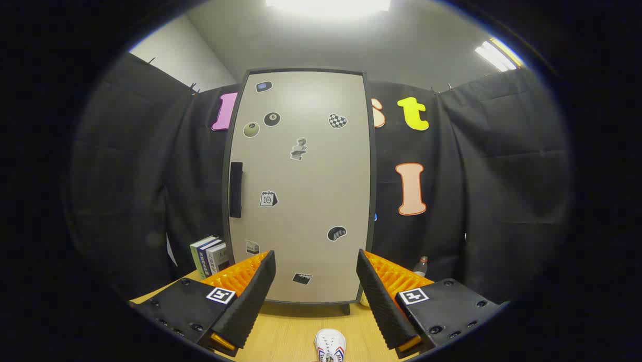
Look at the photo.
Tell me if the dark handle at <235, 189> is nearer to the camera than 0.84 m. Format: JSON
=> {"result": true}
Give the 3D distance separating the surface at <368, 238> and the nearby closed shoe cabinet door at <301, 184>. Report lengths in metres. Round it. Format: JSON
=> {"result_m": 0.23}
Tell me if the nearby closed shoe cabinet door at <301, 184> is nearer to the camera than 0.71 m. Format: JSON
=> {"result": true}
The surface at <384, 233>: more than 0.6 m from the lens or not? Format: JSON
=> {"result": true}
